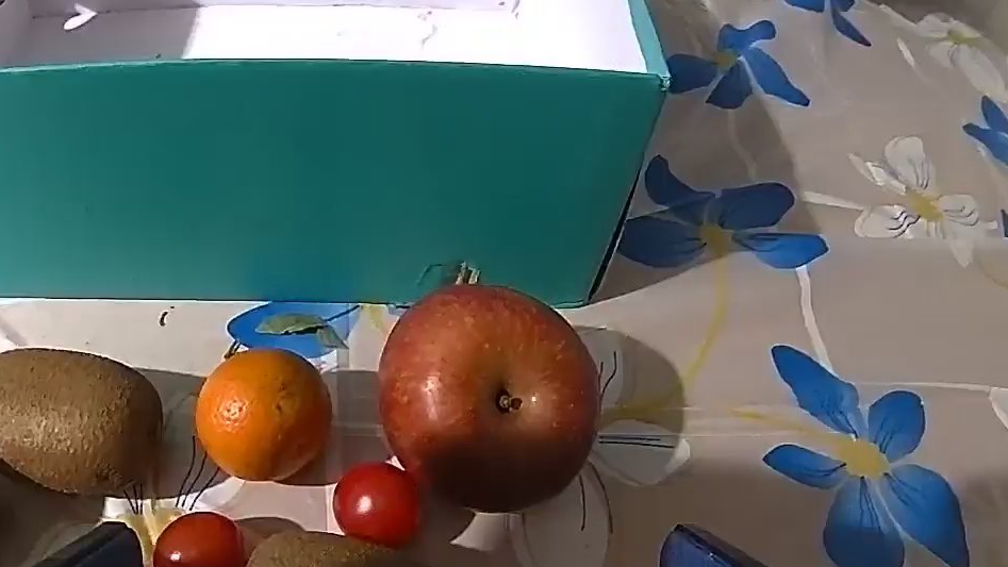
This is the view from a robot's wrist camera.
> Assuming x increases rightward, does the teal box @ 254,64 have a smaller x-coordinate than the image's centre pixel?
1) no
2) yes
2
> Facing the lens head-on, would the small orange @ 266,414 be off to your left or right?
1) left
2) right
2
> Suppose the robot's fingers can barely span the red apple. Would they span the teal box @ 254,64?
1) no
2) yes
1
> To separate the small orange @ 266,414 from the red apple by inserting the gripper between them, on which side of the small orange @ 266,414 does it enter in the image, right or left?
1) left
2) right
2
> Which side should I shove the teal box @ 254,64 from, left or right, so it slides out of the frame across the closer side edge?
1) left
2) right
2
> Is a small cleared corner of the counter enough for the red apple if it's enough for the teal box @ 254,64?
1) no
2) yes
2
